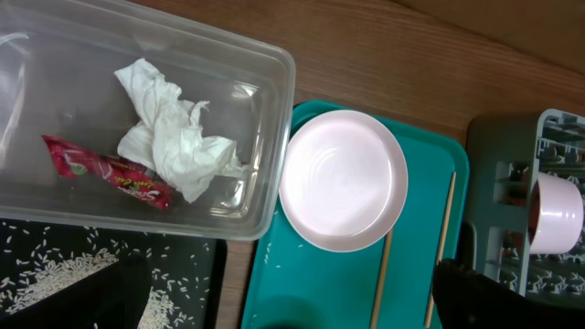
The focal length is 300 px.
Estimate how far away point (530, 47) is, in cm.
49.1
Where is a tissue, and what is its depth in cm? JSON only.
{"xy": [163, 143], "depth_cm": 30.0}
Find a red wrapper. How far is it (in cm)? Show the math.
Pixel: (76, 161)
Edges: (50, 153), (171, 193)
Apparent size = √((171 - 50)² + (193 - 153)²) = 127 px
True size ≈ 12.9 cm
Distance = focal length · true size / apparent size = 300 · 12.9 / 127 = 30.5 cm
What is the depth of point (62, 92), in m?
0.32
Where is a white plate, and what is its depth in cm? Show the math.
Pixel: (344, 185)
Edges: (331, 250), (359, 112)
Apparent size = √((359 - 331)² + (250 - 112)²) = 141 px
True size ≈ 18.6 cm
Distance = focal length · true size / apparent size = 300 · 18.6 / 141 = 39.6 cm
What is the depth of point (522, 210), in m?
0.38
